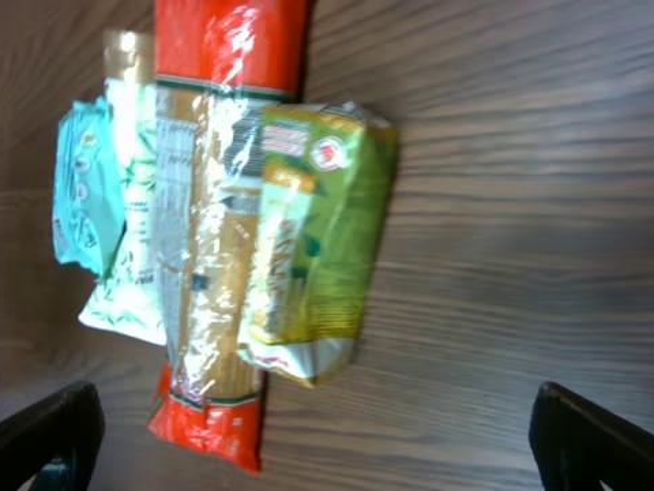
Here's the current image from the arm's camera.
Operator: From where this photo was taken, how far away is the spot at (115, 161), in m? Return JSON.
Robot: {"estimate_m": 0.271}
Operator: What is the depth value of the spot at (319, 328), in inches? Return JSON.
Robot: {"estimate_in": 8.8}
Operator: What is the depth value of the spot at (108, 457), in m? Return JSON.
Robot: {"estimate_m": 0.425}
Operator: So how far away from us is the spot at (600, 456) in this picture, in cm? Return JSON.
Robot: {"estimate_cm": 7.4}
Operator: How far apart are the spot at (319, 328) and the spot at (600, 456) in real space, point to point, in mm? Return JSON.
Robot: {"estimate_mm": 157}
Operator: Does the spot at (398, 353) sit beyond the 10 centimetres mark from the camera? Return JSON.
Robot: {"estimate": true}
